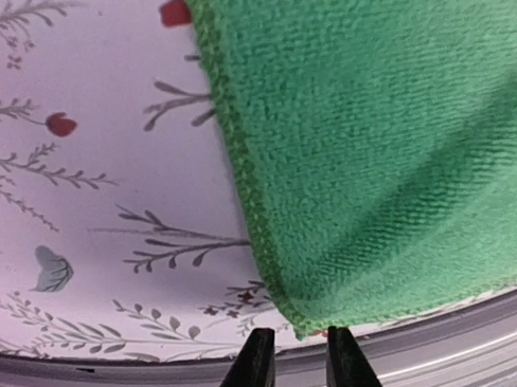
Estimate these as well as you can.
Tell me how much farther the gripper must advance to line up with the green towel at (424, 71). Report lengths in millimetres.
Still 6 millimetres.

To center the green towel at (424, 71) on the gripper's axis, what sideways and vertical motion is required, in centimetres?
Move 2.4 centimetres to the right and 7.4 centimetres up.

